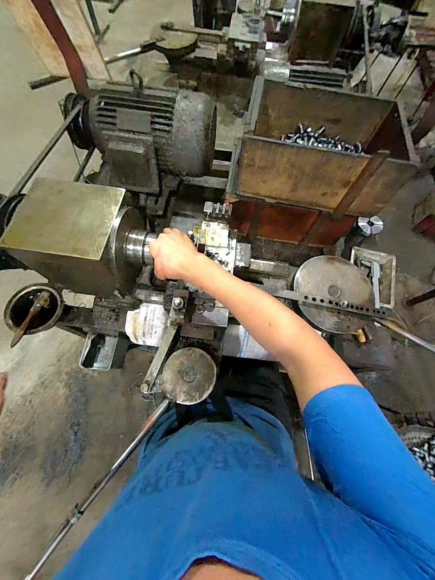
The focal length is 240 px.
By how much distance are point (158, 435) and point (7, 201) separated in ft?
1.838

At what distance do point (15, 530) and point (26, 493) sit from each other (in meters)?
0.122

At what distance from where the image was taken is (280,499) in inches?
8.62

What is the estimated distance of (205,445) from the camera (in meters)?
0.345

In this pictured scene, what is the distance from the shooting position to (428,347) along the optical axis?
551 millimetres

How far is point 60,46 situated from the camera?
661mm

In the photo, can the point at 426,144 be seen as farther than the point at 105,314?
Yes

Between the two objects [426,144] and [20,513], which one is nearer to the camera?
[20,513]

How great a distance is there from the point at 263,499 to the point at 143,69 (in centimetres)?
158.2

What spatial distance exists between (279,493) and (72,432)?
51.55 inches

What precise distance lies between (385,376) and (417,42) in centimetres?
192.3

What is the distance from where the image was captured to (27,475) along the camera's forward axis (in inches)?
43.01

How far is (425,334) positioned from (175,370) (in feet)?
5.249

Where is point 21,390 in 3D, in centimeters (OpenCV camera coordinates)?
(-102.1, 52.4, 123.3)

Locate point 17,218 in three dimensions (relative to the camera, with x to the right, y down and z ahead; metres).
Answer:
(-0.352, -0.126, 0.417)

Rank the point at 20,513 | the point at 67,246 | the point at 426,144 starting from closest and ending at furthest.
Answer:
the point at 67,246 < the point at 20,513 < the point at 426,144

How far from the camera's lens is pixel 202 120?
561mm

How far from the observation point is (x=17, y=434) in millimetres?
1156

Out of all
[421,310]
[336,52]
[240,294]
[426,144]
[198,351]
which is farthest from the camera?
[426,144]

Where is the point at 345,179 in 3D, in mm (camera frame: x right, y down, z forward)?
(281, -242, 520)

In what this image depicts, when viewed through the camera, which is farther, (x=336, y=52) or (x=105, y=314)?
(x=336, y=52)

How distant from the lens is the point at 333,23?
2.826 feet

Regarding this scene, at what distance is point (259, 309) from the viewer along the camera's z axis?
326 mm
